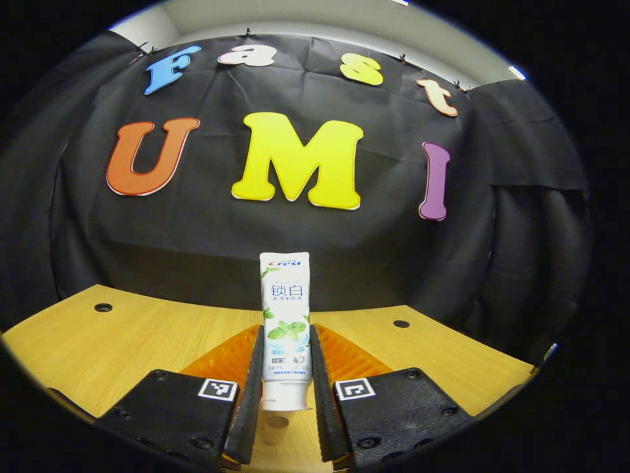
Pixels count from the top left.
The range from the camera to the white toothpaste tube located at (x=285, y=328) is four inches.
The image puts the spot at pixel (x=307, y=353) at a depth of four inches.
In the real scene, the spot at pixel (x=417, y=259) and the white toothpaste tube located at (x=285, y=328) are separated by twenty-two inches, point to point.
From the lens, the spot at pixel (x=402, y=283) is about twenty-two inches away.
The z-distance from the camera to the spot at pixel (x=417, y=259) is twenty-three inches.
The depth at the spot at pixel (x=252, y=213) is eighteen inches.
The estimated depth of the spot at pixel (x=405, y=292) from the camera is twenty-two inches.
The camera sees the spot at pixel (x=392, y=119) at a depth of twenty-three inches.
